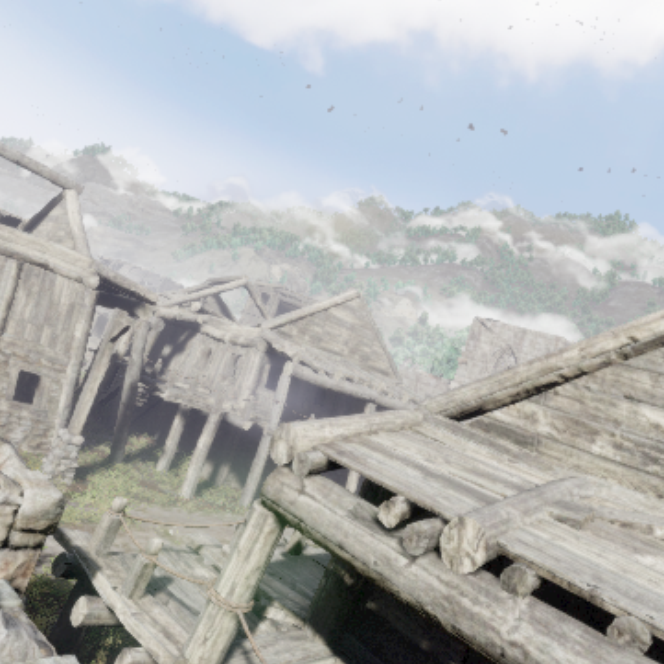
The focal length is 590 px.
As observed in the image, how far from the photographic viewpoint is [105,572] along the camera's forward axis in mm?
7437

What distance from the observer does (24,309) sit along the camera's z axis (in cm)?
1640

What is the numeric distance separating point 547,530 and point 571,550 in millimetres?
330

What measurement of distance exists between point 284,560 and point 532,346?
99.5 feet

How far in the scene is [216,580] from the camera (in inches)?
255

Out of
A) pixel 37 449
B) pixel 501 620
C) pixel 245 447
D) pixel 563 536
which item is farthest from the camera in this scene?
pixel 245 447

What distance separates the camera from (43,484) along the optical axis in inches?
234

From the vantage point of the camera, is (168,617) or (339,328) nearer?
(168,617)

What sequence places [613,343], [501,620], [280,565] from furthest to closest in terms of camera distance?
1. [280,565]
2. [613,343]
3. [501,620]

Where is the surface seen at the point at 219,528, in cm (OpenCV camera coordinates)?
(-312, 535, 1641)

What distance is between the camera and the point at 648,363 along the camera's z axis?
6.64m

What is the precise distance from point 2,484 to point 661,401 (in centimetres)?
666

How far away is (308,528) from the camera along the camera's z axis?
5863 mm

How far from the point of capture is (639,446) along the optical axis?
6540 millimetres

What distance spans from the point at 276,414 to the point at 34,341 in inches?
322

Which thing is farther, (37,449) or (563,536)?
(37,449)

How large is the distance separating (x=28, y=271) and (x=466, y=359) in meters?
29.2

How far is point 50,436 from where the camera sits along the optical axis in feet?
56.9

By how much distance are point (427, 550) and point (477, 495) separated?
36.4 inches

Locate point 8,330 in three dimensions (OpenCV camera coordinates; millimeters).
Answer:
(-9117, -74, 16159)

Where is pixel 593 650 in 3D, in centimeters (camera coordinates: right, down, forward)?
(172, 209, 414)

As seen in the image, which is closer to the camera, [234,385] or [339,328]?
[234,385]

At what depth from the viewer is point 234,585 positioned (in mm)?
6206
